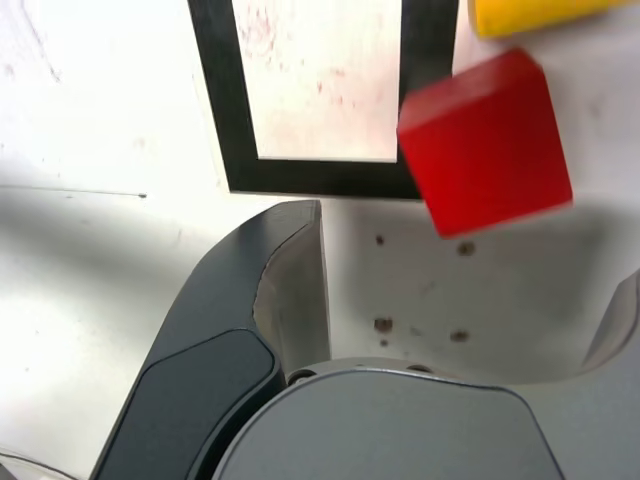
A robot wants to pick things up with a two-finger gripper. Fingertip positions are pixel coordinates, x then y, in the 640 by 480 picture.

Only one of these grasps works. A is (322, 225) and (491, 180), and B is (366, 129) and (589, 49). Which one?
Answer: B

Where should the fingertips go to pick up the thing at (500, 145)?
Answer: [[392, 163], [579, 94]]

